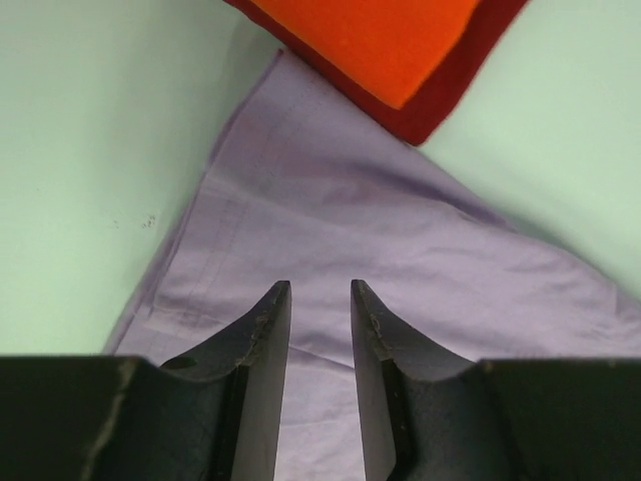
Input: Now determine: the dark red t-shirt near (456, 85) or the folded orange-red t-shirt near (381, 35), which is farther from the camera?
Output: the dark red t-shirt
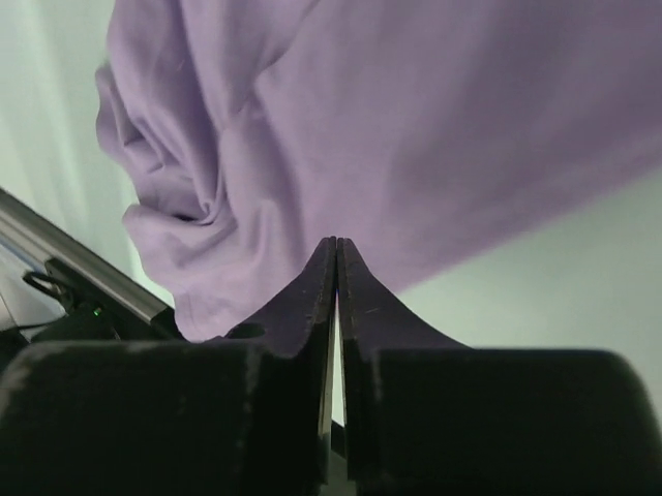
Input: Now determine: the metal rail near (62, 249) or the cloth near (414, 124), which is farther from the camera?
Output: the metal rail
